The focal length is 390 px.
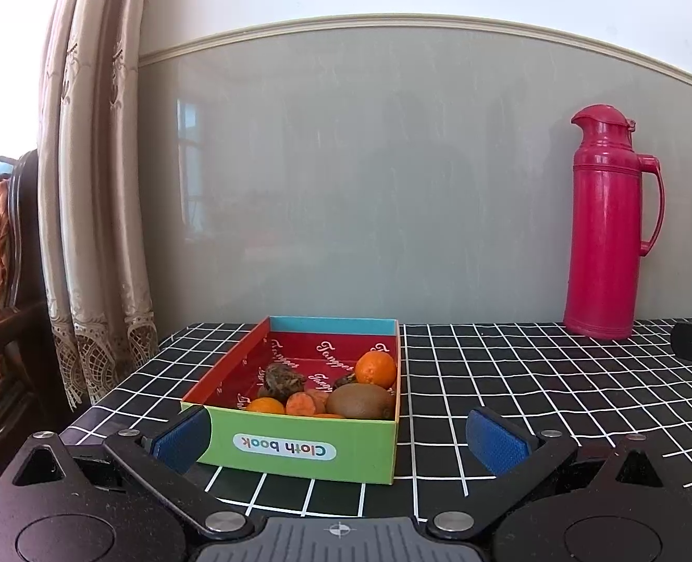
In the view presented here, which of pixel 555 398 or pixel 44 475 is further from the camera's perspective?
pixel 555 398

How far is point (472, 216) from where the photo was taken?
25.79 inches

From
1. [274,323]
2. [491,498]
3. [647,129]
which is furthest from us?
[647,129]

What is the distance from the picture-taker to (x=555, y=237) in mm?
644

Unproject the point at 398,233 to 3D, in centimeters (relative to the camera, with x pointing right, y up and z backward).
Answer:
(9.1, 8.3, -67.4)

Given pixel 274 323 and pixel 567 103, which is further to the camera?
pixel 567 103

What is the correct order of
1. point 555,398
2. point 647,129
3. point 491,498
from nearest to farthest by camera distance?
point 491,498 < point 555,398 < point 647,129

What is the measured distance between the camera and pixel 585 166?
1.761 feet

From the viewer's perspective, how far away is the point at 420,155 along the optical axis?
25.43 inches

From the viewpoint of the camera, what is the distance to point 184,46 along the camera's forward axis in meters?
0.64

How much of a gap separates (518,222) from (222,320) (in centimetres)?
58.9

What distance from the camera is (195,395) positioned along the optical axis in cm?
30.0

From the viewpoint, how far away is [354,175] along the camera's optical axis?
0.66m

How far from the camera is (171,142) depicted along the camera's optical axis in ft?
2.23

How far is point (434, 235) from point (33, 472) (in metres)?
0.66

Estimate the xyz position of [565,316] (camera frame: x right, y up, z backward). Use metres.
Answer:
(0.402, -0.058, -0.631)

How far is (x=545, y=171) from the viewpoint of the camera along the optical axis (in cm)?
62.5

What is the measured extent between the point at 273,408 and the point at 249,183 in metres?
0.48

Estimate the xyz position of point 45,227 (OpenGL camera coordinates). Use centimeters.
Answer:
(-53.1, 10.8, -53.5)

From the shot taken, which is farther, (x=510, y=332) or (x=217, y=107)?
(x=217, y=107)

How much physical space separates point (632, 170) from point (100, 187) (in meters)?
0.92

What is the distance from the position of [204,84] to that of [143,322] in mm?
474

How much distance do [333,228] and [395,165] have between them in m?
0.16
